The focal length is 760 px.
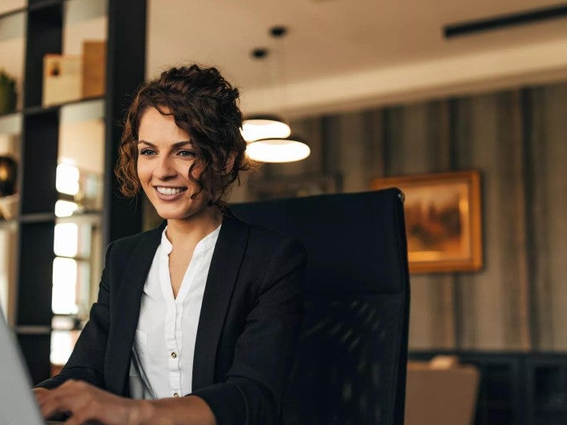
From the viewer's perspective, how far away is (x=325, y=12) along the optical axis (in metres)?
4.97

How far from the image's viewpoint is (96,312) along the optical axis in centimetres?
138

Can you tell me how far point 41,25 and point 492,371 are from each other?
3.94 meters

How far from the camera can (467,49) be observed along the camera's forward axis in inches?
226

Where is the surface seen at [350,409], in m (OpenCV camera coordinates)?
(0.12, 0.35, 1.34)

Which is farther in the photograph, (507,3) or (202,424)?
(507,3)

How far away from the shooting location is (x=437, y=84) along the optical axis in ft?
19.6

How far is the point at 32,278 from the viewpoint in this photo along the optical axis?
317 cm

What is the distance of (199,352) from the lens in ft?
4.01

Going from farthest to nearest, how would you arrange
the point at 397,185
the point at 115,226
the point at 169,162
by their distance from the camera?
1. the point at 397,185
2. the point at 115,226
3. the point at 169,162

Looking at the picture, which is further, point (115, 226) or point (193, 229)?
point (115, 226)

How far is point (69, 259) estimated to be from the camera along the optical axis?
24.2ft

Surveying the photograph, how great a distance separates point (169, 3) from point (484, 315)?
3.32 meters

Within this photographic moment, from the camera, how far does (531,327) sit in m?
5.81

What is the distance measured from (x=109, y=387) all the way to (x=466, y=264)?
5097 millimetres

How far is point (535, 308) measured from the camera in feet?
19.0

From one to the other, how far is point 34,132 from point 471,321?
394cm

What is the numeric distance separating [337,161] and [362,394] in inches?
213

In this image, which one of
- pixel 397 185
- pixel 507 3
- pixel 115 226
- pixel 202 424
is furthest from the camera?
pixel 397 185

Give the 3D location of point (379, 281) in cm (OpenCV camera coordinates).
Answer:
(18, 13, 141)

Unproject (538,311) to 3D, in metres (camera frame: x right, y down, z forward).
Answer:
(1.92, 0.75, 5.80)

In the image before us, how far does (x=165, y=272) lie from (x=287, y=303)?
250mm

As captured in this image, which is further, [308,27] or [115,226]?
[308,27]
